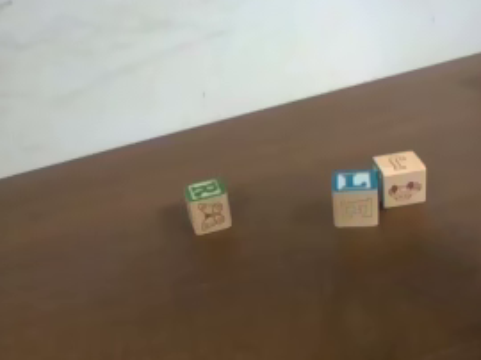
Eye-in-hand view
the blue-faced cube at (355, 184) aperture needed: 0.03 m
sensor-to-yellow-faced cube at (205, 195) distance: 0.45 m
